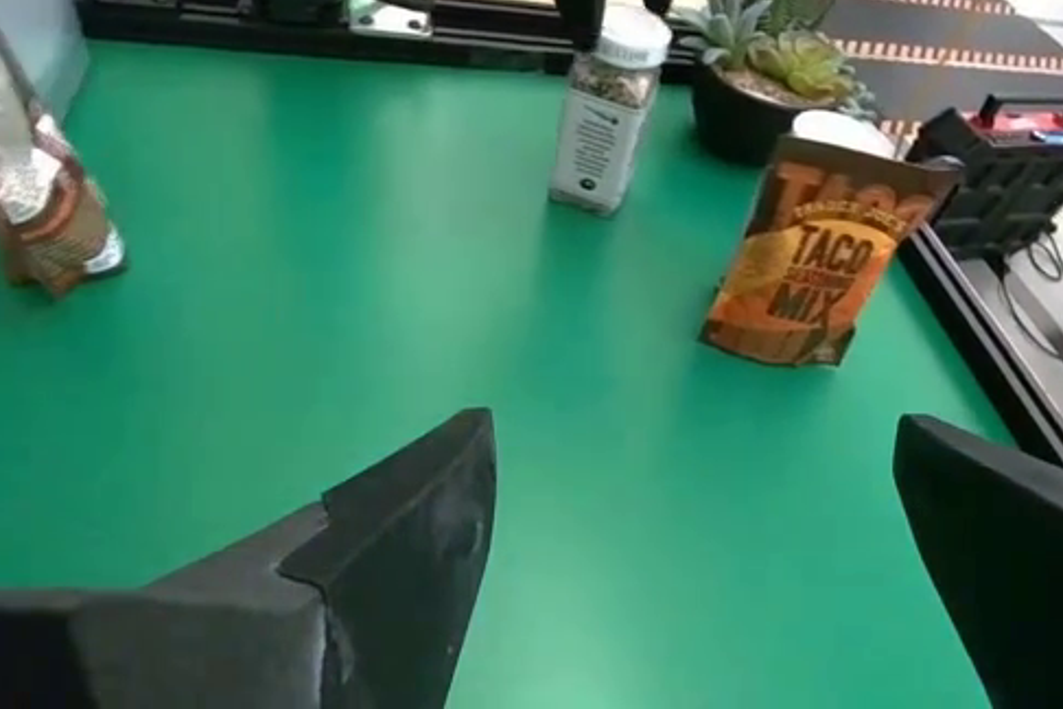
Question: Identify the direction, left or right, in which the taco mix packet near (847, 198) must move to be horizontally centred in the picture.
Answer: left

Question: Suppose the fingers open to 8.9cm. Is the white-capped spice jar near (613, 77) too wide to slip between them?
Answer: no

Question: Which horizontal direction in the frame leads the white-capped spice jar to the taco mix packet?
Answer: right

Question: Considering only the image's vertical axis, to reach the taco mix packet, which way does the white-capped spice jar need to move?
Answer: down

